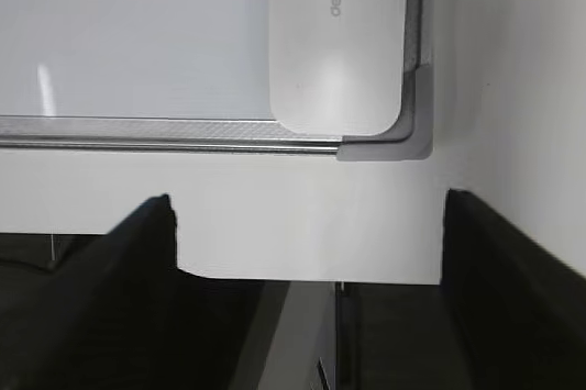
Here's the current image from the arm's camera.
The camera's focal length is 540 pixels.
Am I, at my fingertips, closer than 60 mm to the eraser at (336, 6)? nope
